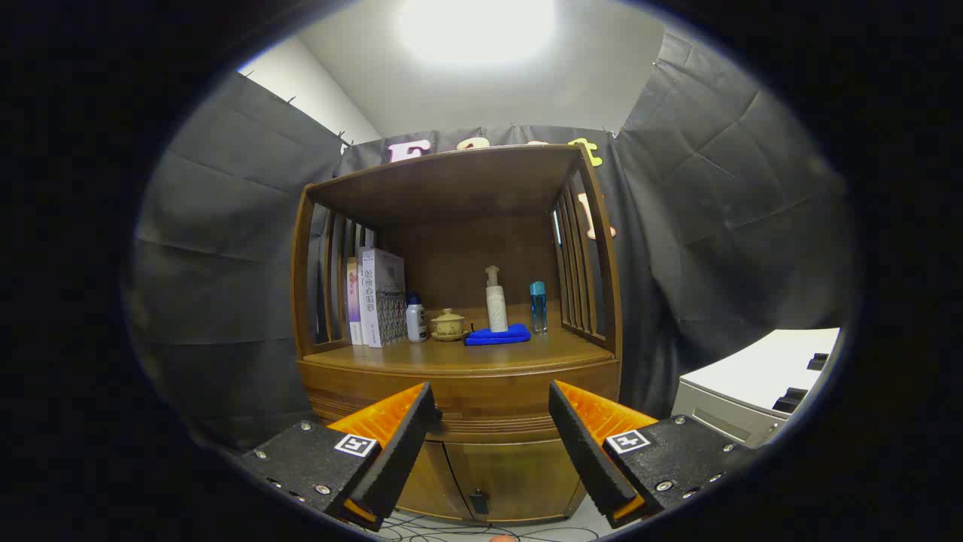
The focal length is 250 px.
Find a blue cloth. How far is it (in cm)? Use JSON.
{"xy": [516, 336], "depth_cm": 49.9}
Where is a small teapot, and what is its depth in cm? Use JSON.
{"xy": [449, 322], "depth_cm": 54.8}
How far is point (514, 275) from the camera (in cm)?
67.6
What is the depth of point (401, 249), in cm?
70.4
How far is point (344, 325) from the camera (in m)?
0.497
